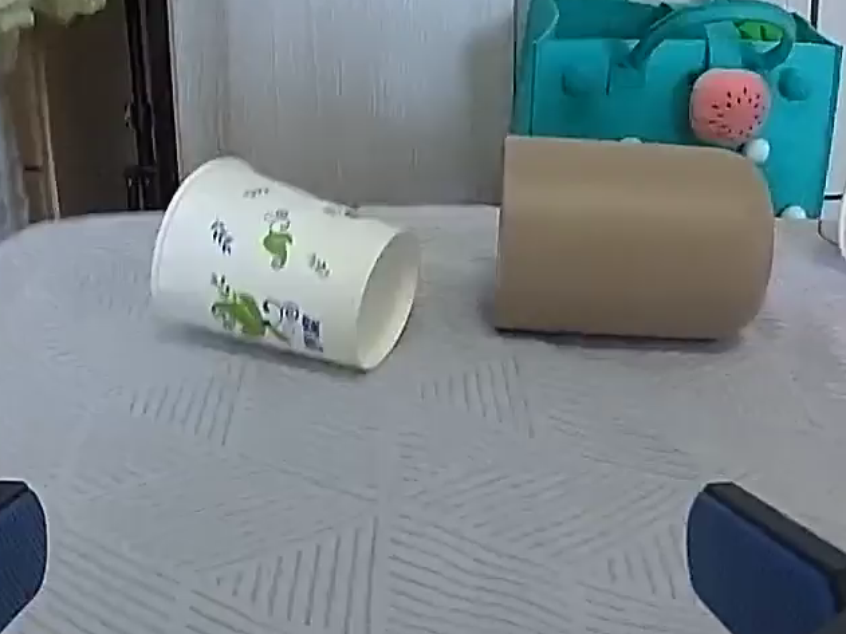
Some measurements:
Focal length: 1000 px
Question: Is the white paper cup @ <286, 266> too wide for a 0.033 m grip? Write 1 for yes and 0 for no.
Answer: 1

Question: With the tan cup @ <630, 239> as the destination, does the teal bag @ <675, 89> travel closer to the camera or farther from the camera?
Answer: Closer.

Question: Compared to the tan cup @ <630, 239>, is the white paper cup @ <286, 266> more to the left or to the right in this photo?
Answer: Left.

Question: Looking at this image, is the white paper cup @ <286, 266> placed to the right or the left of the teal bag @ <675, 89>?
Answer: Left.

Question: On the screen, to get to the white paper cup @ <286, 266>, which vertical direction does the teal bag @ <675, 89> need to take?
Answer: Down.

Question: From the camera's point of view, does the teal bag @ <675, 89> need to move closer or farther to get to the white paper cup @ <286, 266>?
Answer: Closer.

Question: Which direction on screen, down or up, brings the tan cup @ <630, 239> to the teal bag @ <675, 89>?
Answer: Up.

